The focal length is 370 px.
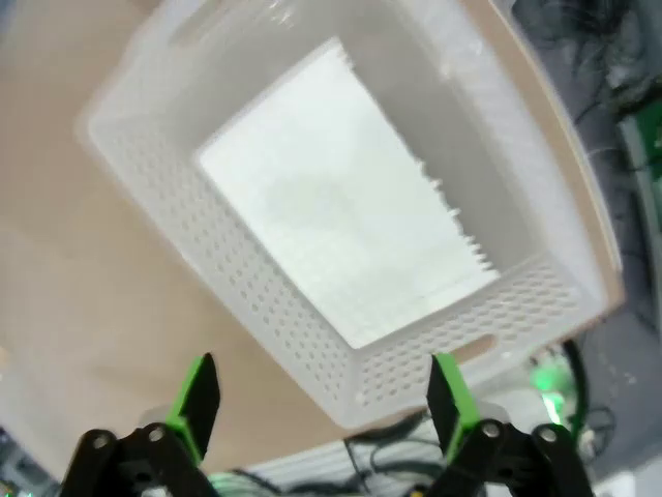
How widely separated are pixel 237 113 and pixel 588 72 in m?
1.154

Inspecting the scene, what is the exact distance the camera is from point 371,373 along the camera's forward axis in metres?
0.301

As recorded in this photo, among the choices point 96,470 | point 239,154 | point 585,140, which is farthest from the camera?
point 585,140

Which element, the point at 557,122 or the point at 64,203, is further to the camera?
the point at 64,203

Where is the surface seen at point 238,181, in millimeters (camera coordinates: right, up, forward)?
(-70, 57, 273)

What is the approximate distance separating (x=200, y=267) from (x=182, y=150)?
0.100m

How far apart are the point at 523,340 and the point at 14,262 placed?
1.797 ft

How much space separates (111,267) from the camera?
0.330m

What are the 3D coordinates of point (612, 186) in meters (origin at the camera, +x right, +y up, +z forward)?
(0.956, 0.238, 1.003)

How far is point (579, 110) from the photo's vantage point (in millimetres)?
925

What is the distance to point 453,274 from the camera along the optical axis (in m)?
0.284

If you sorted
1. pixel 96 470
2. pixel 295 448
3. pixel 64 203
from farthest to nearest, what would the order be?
pixel 295 448 > pixel 64 203 > pixel 96 470

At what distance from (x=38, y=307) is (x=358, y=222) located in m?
0.422

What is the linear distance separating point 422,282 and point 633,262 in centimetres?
135.6

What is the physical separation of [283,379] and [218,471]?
24.4 cm

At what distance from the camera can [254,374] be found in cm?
36.2

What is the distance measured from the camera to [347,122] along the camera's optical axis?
24.5cm

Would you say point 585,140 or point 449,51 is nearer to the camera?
point 449,51

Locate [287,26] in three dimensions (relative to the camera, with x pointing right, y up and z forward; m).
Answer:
(-0.030, 0.156, 0.219)

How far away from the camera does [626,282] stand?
1.144 meters

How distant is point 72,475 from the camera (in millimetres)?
67

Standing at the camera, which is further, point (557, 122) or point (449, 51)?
point (557, 122)

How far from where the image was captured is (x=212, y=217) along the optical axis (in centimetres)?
25.8
